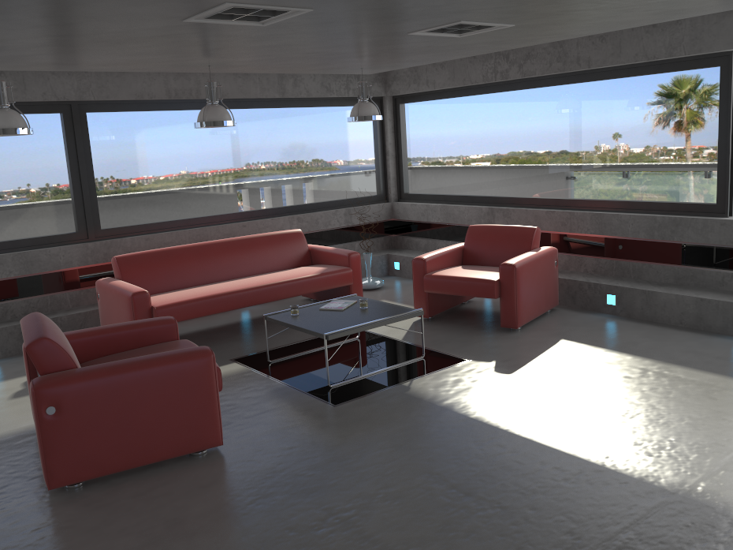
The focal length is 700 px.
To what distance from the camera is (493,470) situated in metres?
3.96

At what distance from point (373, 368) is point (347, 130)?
4.68m

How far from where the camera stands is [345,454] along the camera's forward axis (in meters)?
4.27

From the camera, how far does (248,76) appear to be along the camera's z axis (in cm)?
845

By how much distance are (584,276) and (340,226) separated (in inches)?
137

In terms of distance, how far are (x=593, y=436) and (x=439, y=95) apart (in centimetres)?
591

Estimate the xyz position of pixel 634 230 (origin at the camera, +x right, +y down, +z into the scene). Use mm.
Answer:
(2733, -451, 7126)

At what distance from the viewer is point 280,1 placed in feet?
12.4

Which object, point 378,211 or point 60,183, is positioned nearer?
point 60,183

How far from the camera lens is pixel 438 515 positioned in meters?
3.53

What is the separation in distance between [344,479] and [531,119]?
551 centimetres

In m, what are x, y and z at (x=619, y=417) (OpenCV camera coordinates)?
(1.65, 0.93, 4.56)

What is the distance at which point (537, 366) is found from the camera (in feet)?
18.5

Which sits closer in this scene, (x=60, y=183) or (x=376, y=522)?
(x=376, y=522)

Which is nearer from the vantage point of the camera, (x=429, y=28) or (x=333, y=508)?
(x=333, y=508)

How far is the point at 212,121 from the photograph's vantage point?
21.1ft

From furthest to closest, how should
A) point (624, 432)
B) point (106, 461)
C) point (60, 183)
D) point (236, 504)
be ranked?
1. point (60, 183)
2. point (624, 432)
3. point (106, 461)
4. point (236, 504)

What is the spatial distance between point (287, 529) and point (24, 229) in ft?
17.0

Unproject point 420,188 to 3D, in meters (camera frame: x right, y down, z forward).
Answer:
(0.76, -1.22, 9.82)

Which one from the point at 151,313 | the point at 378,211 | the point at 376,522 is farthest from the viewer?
the point at 378,211

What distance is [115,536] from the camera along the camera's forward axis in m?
3.53

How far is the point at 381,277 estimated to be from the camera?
9.64 meters

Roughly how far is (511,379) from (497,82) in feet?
14.2
